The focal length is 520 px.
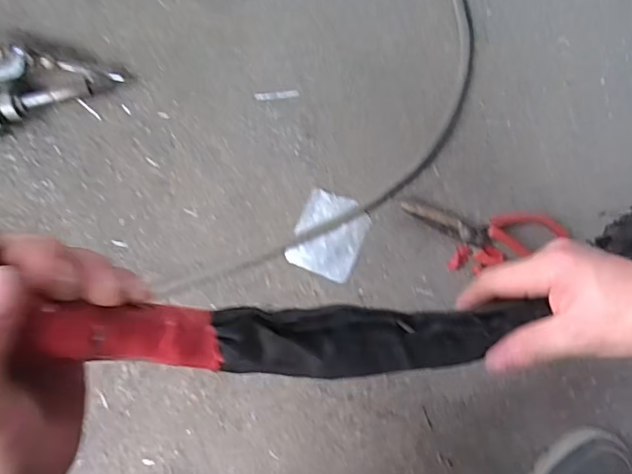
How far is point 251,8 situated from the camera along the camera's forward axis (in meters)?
0.555

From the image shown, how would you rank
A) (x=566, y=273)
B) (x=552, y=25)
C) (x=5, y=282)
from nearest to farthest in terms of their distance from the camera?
(x=5, y=282)
(x=566, y=273)
(x=552, y=25)

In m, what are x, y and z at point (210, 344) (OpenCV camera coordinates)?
(-0.053, 0.054, 0.263)

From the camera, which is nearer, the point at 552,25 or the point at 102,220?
the point at 102,220

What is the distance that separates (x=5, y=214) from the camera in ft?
1.724

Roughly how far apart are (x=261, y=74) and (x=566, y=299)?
37.3cm

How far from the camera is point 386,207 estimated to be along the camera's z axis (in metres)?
0.556

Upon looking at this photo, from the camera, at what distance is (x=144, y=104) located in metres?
0.537

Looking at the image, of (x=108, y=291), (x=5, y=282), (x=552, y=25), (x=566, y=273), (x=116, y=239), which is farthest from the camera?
(x=552, y=25)

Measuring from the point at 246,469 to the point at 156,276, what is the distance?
0.215 m

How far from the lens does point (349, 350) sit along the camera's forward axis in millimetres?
308

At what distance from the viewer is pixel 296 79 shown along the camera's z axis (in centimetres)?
55.6

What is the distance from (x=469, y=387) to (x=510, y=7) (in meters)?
0.424

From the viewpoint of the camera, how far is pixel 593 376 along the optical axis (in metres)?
0.576

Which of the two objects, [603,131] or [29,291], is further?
[603,131]

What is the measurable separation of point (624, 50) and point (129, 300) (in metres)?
0.623

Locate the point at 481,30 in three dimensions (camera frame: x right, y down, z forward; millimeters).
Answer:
(183, -229, 571)

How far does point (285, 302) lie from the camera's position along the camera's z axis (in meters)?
0.543

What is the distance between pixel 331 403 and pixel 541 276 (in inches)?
10.81

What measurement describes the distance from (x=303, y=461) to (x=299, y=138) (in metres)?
0.336

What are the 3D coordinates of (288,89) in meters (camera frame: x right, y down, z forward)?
(-0.030, -0.158, 0.555)

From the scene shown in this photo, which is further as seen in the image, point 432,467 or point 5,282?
point 432,467

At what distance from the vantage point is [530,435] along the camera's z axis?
56.7 cm
